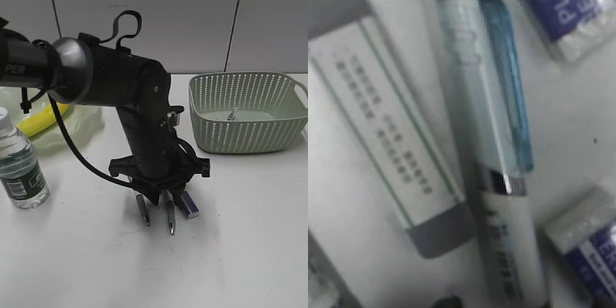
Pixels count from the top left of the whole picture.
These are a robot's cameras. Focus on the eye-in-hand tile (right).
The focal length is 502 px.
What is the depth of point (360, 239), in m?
0.12
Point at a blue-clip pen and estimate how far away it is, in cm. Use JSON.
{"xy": [499, 209], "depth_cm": 12.1}
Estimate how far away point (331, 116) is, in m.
0.12
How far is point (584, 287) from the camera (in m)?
0.13
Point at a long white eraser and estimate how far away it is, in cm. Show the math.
Pixel: (382, 117)
Edge pixels: (354, 132), (414, 98)
Apparent size = √((414 - 354)² + (132 - 98)²) = 69 px
Actual size ≈ 1.5 cm
Distance = focal length · actual size / apparent size = 502 · 1.5 / 69 = 10.9 cm
